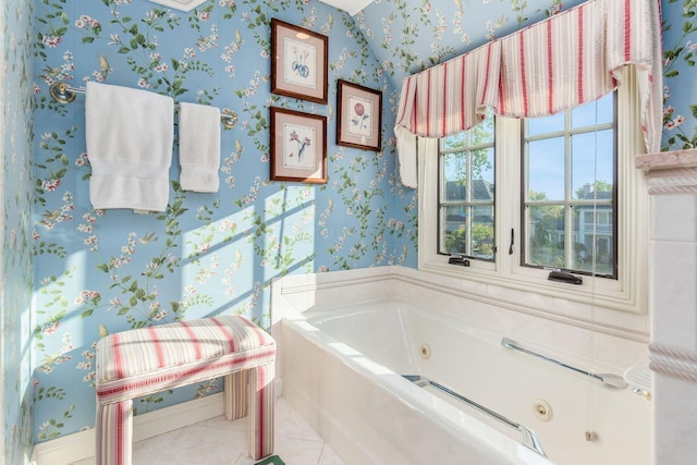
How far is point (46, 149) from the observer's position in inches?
59.2

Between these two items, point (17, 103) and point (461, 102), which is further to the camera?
point (461, 102)

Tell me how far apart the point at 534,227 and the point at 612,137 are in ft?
1.73

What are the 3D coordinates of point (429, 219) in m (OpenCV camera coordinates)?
(0.53, -0.09, 2.42)

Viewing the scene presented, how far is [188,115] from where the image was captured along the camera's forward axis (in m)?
1.75

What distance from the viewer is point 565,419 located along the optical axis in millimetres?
1545

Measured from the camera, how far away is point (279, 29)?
2.06 metres

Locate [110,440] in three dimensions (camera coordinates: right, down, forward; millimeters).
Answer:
(-824, 720, 1270)

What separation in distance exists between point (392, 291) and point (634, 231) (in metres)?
1.51

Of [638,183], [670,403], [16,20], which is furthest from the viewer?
[638,183]

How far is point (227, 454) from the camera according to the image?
1.65 meters

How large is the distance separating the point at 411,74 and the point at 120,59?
65.1 inches

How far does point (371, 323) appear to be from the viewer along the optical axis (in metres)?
2.35

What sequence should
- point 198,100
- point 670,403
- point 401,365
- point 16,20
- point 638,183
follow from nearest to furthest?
point 670,403 < point 16,20 < point 638,183 < point 198,100 < point 401,365

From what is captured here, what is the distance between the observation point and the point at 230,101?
1937mm

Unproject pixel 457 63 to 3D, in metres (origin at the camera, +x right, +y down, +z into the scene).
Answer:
(0.62, -0.95, 2.07)

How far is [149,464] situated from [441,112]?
228 cm

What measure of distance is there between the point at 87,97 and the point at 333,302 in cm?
165

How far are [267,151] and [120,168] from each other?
2.43 ft

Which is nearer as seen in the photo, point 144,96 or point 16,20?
point 16,20

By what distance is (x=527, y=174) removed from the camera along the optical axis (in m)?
1.93

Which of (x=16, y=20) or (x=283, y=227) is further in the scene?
(x=283, y=227)

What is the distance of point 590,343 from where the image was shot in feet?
5.37
